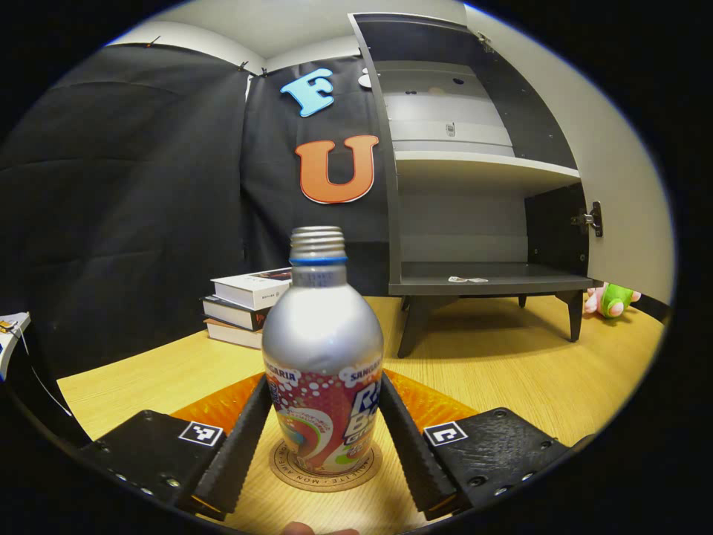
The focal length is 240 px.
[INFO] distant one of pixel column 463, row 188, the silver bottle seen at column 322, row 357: Pixel column 463, row 188
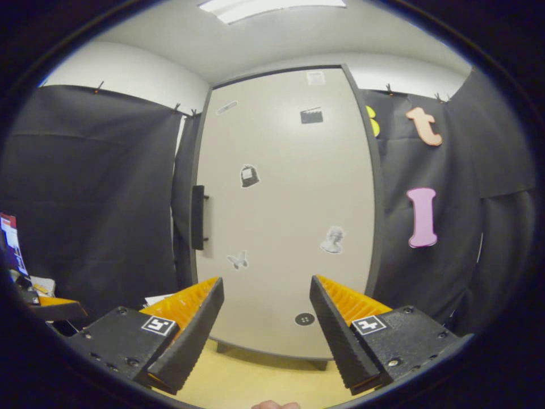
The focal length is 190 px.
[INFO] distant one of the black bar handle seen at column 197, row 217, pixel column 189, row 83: Pixel column 189, row 83
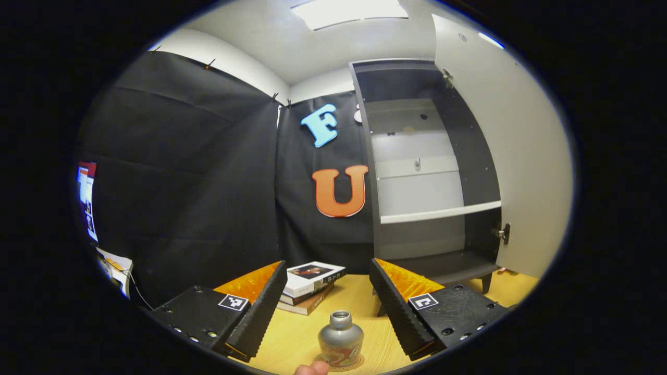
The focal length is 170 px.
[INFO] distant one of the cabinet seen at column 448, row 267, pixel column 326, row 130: Pixel column 326, row 130
